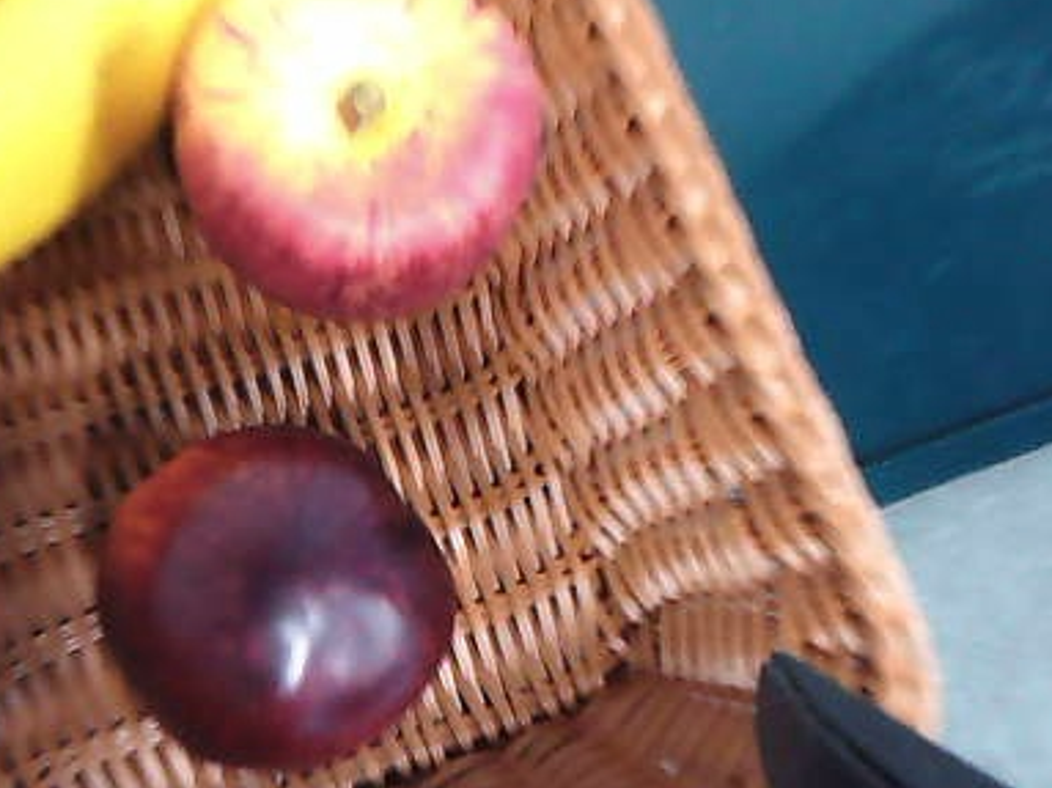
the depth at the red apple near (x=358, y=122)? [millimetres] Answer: Estimated at 220 mm.
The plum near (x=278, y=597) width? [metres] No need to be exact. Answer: Best guess: 0.06 m.
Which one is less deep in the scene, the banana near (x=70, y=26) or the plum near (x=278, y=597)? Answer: The plum sits closer.
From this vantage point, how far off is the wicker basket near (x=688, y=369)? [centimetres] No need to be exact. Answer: The wicker basket near (x=688, y=369) sits about 24 cm away.
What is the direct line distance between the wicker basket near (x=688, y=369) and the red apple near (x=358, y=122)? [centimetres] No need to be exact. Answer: ~8 cm
